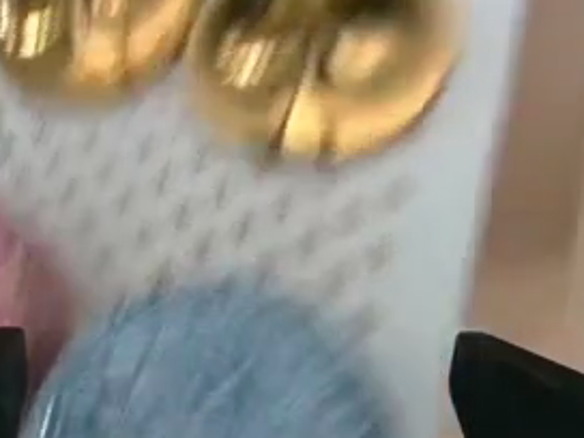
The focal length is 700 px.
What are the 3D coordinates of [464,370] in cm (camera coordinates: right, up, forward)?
(2.5, -2.3, 10.9)

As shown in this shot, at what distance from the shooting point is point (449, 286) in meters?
0.159

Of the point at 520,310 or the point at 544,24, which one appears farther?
the point at 544,24

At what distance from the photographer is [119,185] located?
0.578 ft

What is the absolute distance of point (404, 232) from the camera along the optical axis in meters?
0.164

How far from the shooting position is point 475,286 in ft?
1.040

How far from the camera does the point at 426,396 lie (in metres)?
0.150

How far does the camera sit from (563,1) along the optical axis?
1.223ft

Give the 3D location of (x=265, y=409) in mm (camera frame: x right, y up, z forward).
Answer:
(-5, -30, 111)

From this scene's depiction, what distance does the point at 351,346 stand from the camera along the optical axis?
15.5cm

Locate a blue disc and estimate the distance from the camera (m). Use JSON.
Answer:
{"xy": [209, 436], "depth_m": 0.110}

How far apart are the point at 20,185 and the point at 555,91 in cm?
26.5

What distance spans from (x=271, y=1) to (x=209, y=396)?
102mm

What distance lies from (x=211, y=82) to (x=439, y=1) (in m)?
0.059

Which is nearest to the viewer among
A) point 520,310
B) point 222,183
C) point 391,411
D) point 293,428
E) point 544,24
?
point 293,428

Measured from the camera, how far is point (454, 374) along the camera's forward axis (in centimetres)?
11.4

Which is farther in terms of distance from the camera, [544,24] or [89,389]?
[544,24]

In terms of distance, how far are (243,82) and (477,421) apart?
10.2 centimetres
